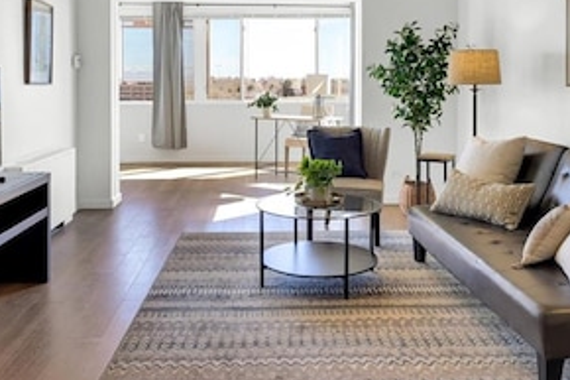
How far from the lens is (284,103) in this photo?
29.0 feet

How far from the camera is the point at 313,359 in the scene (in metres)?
2.80

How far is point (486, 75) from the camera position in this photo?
4.48m

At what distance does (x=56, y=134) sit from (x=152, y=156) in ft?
11.6

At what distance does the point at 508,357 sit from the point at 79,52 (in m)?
4.73

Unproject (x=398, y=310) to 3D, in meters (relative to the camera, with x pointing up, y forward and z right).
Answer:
(-0.62, 3.31, 0.61)

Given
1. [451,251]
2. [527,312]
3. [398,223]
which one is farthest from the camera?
[398,223]

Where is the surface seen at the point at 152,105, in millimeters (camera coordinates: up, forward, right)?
(1267, 8831, -1942)

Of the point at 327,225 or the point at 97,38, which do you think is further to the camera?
the point at 97,38

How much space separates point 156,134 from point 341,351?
6526 millimetres

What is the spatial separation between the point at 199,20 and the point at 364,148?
4.68m

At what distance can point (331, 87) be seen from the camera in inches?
354

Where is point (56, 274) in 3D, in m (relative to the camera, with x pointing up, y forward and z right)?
(-0.52, 4.03, -1.46)

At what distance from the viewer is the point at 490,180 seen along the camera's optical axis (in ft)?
12.4

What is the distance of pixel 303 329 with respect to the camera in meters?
3.10

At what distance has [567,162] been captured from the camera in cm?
345

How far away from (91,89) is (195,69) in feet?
10.3

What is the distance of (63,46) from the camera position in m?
5.44

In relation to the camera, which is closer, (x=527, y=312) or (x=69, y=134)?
(x=527, y=312)

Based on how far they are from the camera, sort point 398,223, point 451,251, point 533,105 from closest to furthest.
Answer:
point 451,251
point 533,105
point 398,223

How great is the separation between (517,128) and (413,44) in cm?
112

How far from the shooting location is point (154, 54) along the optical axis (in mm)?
8571

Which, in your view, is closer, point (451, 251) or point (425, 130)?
point (451, 251)
